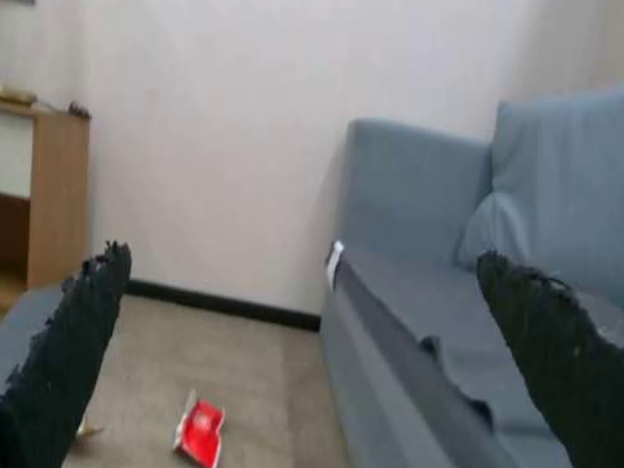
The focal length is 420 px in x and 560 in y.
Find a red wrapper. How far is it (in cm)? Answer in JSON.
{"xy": [200, 436], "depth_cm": 82.7}
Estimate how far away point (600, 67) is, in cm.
134.9
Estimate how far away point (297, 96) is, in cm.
138.8
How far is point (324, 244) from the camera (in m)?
1.464
